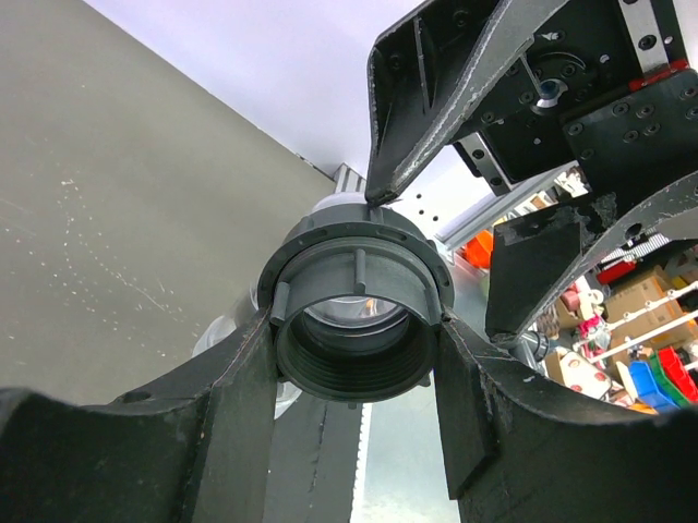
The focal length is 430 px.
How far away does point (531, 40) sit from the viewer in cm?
14.1

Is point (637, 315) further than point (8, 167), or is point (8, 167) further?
point (637, 315)

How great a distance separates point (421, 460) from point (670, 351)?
9.050 feet

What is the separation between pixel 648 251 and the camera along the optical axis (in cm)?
406.8

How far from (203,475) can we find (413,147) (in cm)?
10.8

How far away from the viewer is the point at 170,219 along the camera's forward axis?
0.53 m

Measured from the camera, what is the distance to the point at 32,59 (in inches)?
20.65

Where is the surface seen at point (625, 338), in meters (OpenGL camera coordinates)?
(2.060, -0.580, -3.209)

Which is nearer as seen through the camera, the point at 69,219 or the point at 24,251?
the point at 24,251

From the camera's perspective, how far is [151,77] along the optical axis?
64.4 cm

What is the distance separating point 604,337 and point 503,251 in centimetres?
351.3

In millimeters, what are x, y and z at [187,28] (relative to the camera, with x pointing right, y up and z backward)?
(-274, 382, -689)

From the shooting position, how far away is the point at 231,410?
0.285 ft

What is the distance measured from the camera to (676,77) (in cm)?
16.4

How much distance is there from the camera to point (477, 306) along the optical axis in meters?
0.88

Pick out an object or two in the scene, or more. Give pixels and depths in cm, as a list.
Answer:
- grey ribbed collar [360,286]: 11.5 cm

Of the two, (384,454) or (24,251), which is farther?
(384,454)

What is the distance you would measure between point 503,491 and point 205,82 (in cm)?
78.1
